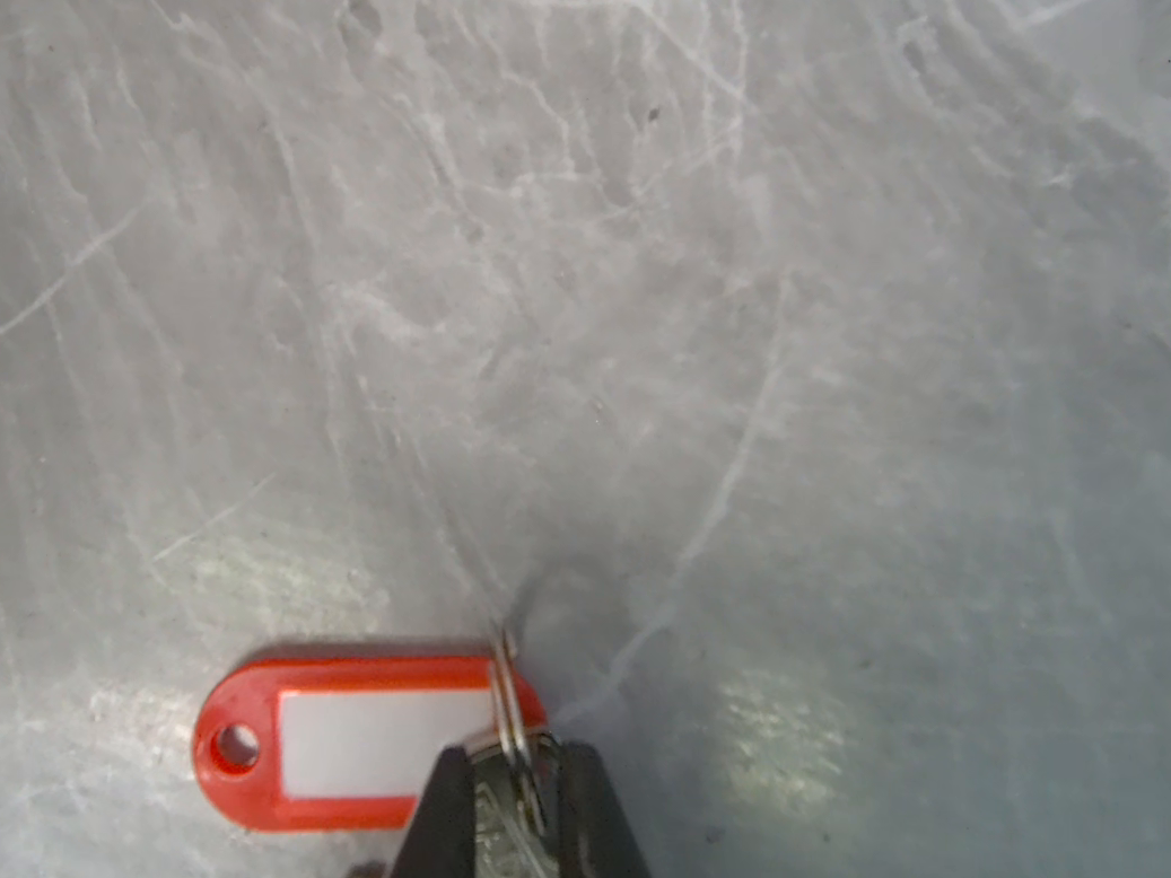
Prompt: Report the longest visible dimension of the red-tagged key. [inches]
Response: 1.5 inches.

